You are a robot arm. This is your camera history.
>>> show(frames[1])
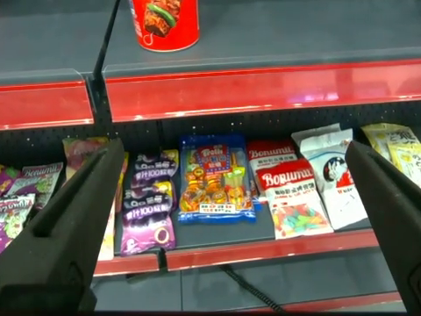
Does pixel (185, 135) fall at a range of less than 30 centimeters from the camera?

no

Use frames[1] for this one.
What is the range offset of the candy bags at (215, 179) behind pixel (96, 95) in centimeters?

32.8 centimeters

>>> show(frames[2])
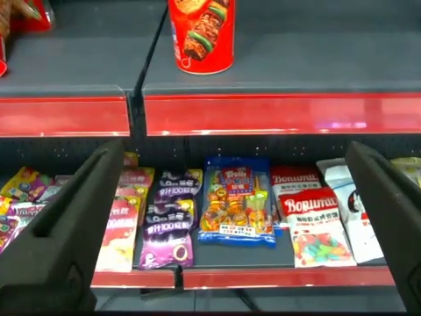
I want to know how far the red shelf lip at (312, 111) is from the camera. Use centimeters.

32.2 centimeters

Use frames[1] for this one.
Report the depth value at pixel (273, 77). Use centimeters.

30.8 centimeters

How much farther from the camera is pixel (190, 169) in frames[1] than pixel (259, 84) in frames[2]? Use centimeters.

33.0 centimeters

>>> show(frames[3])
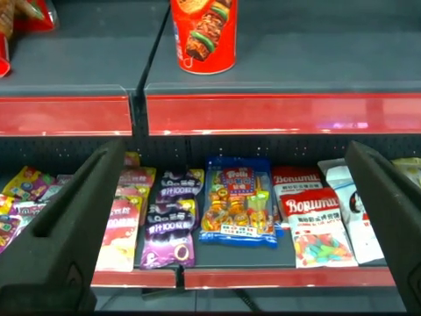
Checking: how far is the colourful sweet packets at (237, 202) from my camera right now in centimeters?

63.5 centimeters

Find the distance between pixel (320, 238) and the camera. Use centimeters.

59.0 centimeters

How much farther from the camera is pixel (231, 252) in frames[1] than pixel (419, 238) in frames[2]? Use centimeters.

49.8 centimeters

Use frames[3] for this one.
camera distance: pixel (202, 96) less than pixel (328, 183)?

yes

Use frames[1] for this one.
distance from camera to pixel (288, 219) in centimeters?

59.9 centimeters

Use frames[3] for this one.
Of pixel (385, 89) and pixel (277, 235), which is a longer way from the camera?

pixel (277, 235)

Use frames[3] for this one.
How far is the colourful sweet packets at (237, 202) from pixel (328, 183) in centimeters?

22.1 centimeters

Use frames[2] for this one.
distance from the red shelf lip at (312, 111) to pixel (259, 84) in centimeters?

6.8 centimeters

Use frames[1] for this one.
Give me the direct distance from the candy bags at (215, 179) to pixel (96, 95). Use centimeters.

37.2 centimeters

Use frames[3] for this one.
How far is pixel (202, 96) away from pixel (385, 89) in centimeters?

20.2 centimeters

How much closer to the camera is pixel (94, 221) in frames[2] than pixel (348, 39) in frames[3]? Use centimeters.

29.7 centimeters

